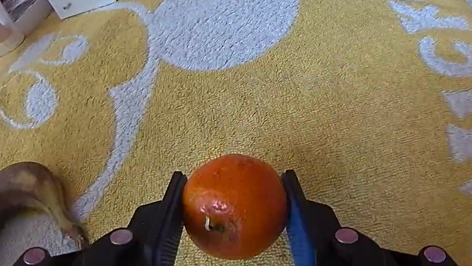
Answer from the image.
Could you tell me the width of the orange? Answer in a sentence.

I'd estimate 3.6cm.

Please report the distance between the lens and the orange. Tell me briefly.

Somewhere near 9.2cm.

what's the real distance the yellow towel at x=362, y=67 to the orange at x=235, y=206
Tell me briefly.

Roughly 13.4cm in a straight line.

